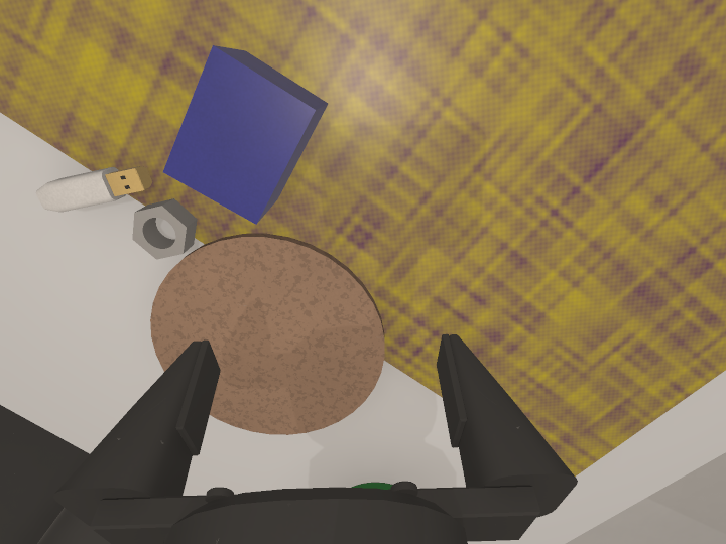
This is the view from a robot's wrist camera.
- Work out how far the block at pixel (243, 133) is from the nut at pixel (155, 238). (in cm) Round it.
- 7 centimeters
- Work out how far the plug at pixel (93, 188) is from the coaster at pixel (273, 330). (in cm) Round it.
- 8 centimeters
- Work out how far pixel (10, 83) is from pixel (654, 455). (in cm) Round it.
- 31 centimeters
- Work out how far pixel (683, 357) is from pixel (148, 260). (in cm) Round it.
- 23 centimeters
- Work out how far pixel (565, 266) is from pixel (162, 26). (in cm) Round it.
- 17 centimeters
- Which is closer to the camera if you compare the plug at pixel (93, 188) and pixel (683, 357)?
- the plug at pixel (93, 188)
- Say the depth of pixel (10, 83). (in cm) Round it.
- 15 centimeters
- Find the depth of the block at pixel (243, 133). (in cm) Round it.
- 12 centimeters
